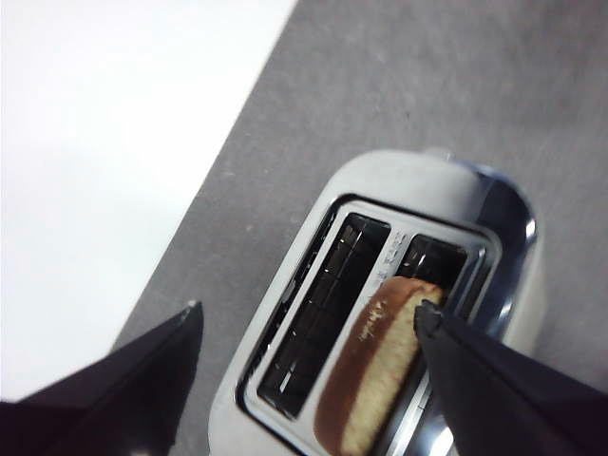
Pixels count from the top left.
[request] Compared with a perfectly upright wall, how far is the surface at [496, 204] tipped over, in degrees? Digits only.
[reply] 89
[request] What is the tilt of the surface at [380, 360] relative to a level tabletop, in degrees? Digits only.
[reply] 17
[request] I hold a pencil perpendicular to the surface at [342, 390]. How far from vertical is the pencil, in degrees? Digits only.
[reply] 8
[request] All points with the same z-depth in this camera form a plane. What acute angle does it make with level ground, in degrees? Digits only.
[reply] 37
